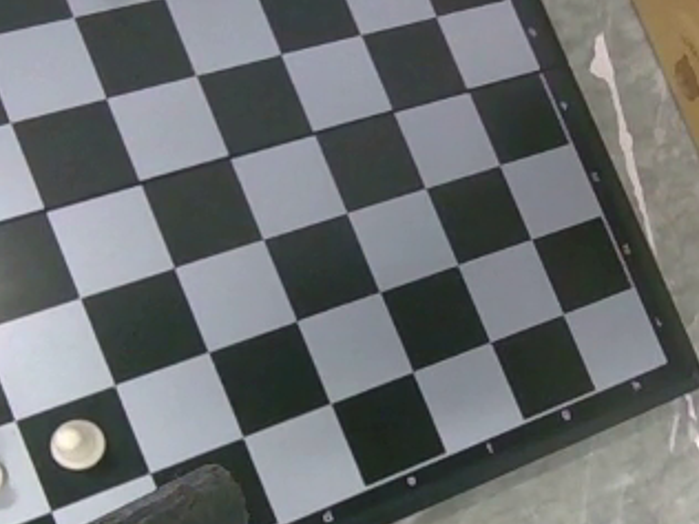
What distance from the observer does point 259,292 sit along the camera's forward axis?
1.153 feet

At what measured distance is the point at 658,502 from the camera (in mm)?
361

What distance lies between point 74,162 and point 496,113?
0.154 m

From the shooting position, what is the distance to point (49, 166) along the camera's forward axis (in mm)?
357

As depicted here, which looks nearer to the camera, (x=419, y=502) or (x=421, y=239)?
(x=419, y=502)

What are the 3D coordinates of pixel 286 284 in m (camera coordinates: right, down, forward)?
(-0.021, 0.009, 0.353)

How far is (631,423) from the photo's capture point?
0.369m

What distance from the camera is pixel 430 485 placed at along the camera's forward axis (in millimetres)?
338

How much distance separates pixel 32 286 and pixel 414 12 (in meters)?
0.174

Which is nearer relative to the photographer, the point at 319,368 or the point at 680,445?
the point at 319,368

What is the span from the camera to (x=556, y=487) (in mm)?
359

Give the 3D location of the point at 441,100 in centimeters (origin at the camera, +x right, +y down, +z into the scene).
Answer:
(3.7, -6.2, 38.1)

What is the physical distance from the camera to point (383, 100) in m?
0.378

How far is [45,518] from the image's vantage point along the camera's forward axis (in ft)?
1.062

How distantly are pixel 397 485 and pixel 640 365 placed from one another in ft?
0.349

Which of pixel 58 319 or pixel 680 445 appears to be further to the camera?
pixel 680 445

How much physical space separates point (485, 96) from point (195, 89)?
10.8 centimetres
